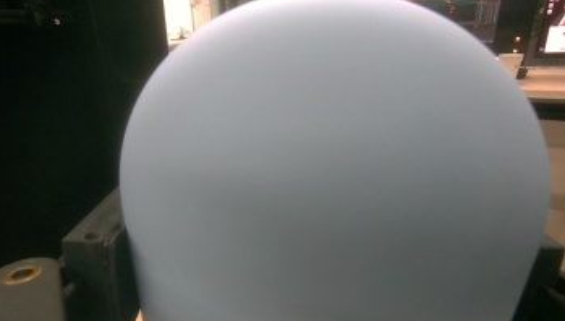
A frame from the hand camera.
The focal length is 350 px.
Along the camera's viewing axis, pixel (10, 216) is 106.4cm out.
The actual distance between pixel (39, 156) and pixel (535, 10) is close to 187.9cm.
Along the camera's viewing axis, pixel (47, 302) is 5.7cm out.
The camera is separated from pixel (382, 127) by 5.6cm.
